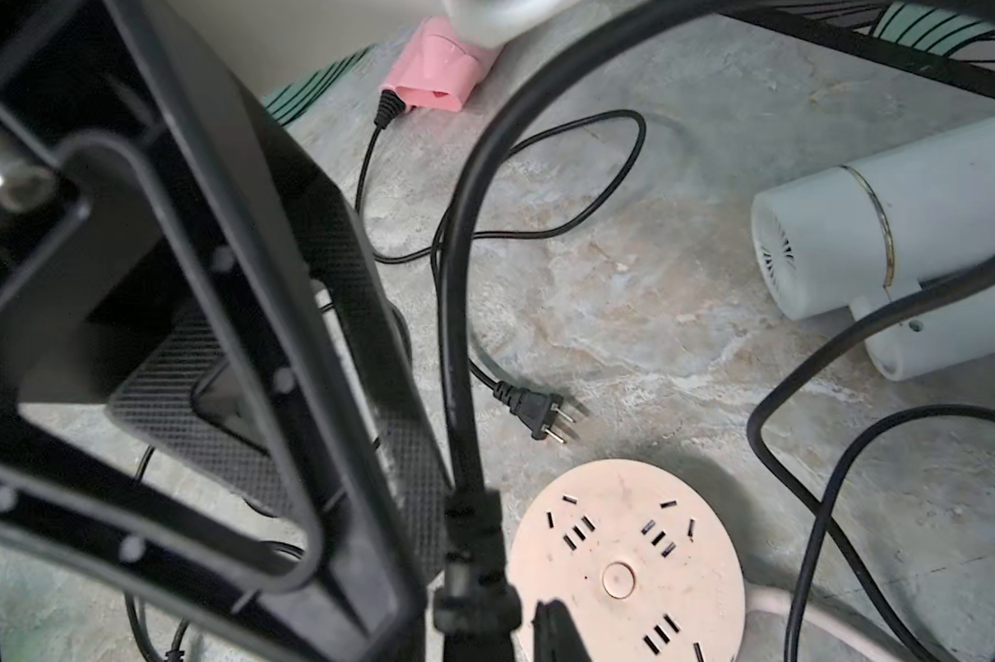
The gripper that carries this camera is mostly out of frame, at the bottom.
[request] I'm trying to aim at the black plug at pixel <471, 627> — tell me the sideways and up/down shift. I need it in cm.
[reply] left by 0.0 centimeters, up by 1.1 centimeters
